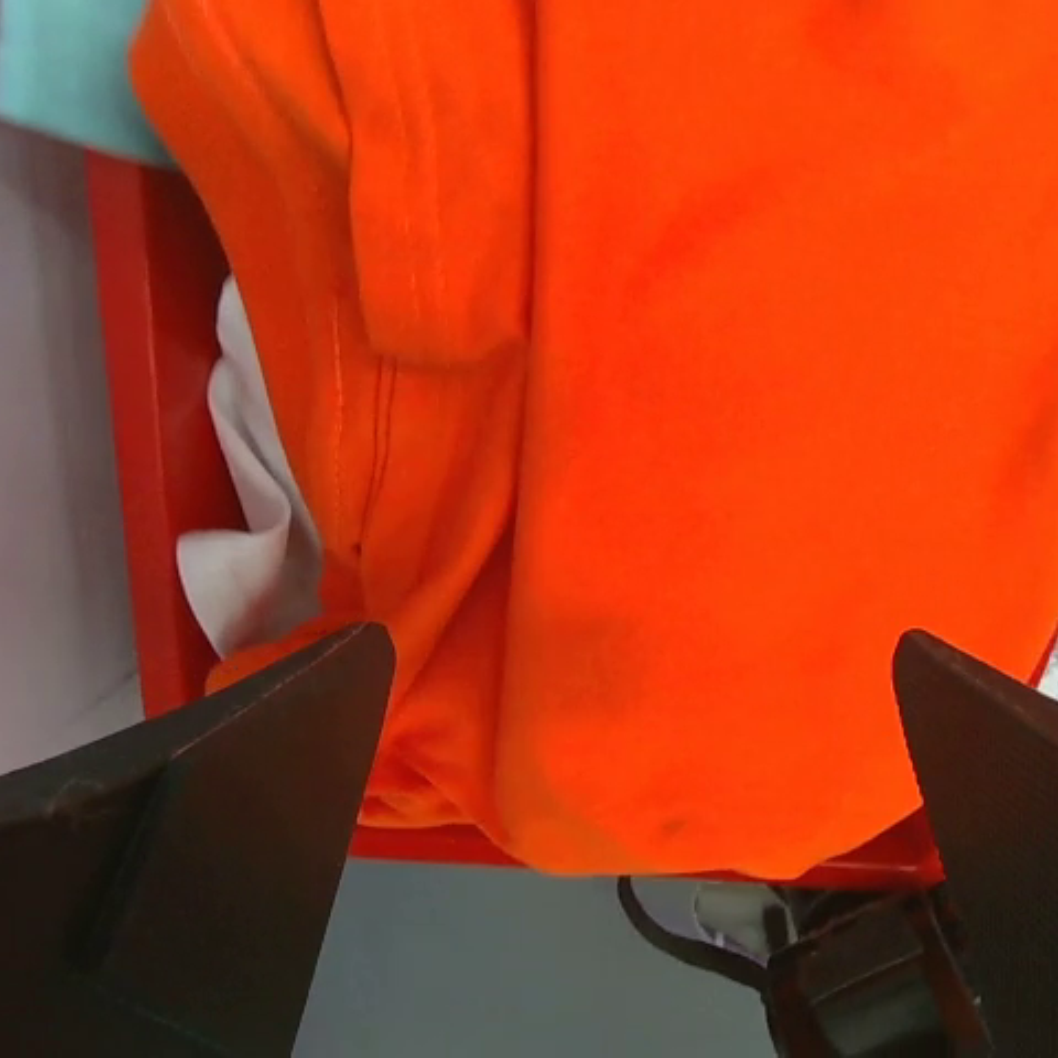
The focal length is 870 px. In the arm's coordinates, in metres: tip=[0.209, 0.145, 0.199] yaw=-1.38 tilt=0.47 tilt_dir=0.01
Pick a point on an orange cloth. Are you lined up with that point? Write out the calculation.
Orange cloth: pixel (693, 331)
Spot straight below the gripper: (616, 503)
Error right in the picture ≈ 0.019 m
Error up in the picture ≈ 0.039 m
Picture right, in the arm's axes = (cos(yaw), sin(yaw)) = (cos(-1.38), sin(-1.38)) = (0.190, -0.982)
Picture up, in the arm's axes = (-sin(yaw), cos(yaw)) = (0.982, 0.190)
Move = error right × picture right + error up × picture up = 0.019 × (0.190, -0.982) + 0.039 × (0.982, 0.190) = (0.042, -0.011) m
New position = tip + move = (0.209, 0.145) + (0.042, -0.011) = (0.251, 0.134) m
Distance to move = √(0.042² + (-0.011)²) = 0.043 m
Lined up (within 0.02 m)? 0.043 ≥ 0.02, so no
